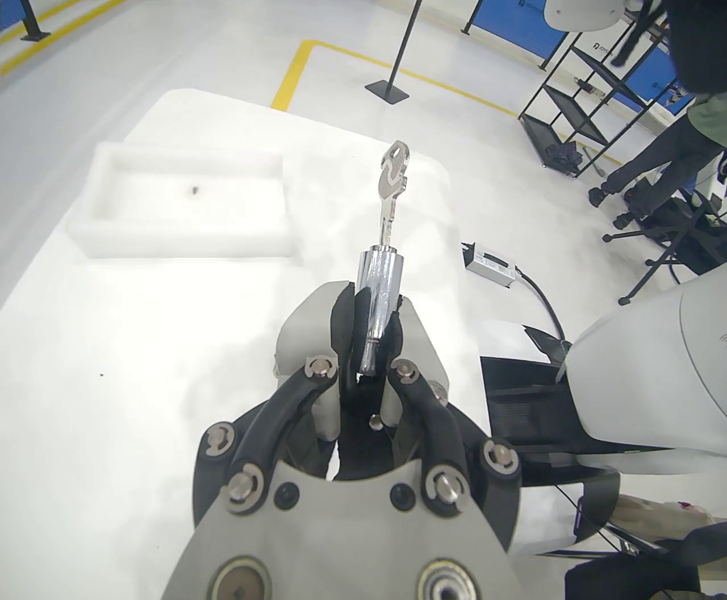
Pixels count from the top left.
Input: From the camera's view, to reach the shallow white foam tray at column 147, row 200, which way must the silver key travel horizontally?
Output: Left
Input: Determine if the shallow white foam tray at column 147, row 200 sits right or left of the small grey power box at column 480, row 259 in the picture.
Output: Left
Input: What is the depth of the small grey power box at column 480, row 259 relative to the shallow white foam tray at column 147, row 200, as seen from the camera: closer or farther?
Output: Farther
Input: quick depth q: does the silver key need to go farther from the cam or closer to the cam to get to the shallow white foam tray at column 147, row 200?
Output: Farther
